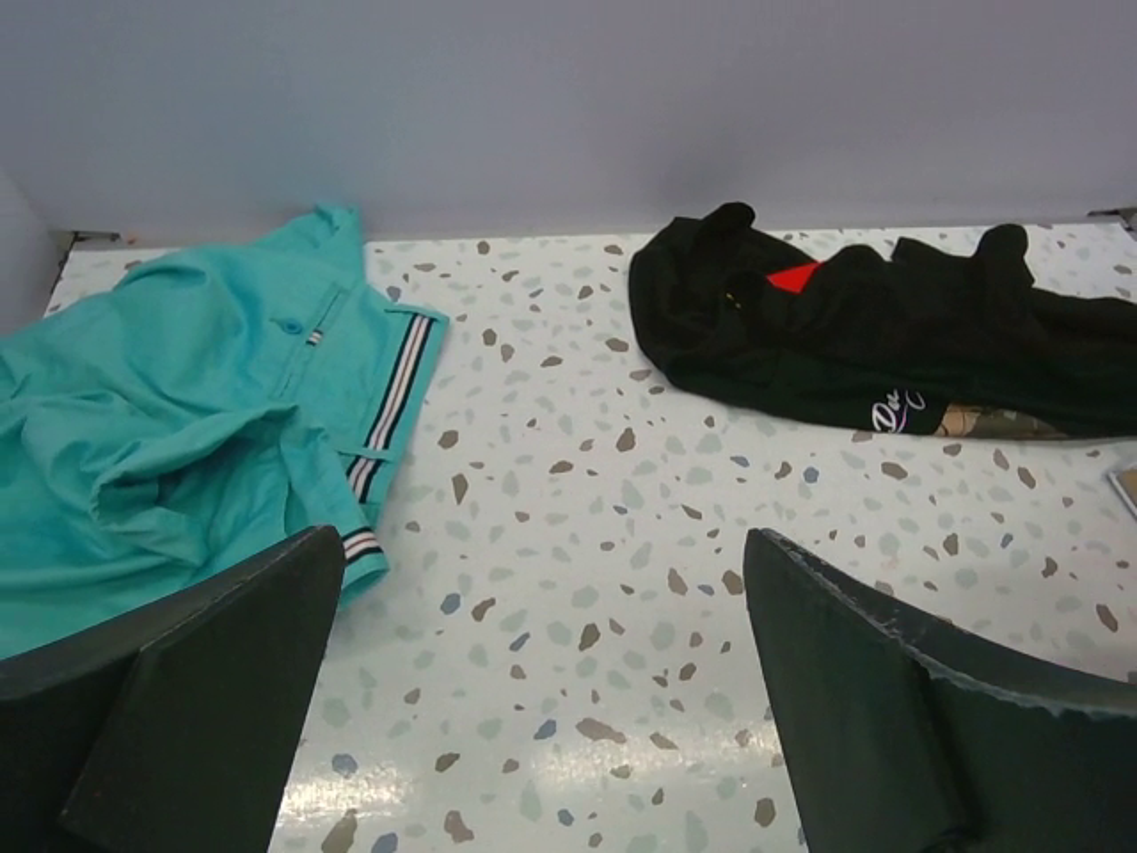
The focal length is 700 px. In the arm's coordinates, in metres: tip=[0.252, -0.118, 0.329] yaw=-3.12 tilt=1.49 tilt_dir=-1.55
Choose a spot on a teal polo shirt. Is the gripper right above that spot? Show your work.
Teal polo shirt: pixel (258, 452)
Where the gripper would land: (530, 801)
Gap right in the picture ~ -0.191 m
Gap up in the picture ~ 0.199 m
Picture right, in the arm's axes = (cos(yaw), sin(yaw)) = (cos(-3.12), sin(-3.12)) = (-1.000, -0.022)
Picture up, in the arm's axes = (-sin(yaw), cos(yaw)) = (0.022, -1.000)
Move = gap right * picture right + gap up * picture up = -0.191 * (-1.000, -0.022) + 0.199 * (0.022, -1.000) = (0.195, -0.195) m
Goal = tip + move = (0.252, -0.118) + (0.195, -0.195) = (0.447, -0.313) m
Distance to move = sqrt(0.195**2 + (-0.195)**2) = 0.276 m
Lined up (within 0.02 m)? 0.276 >= 0.02, so no
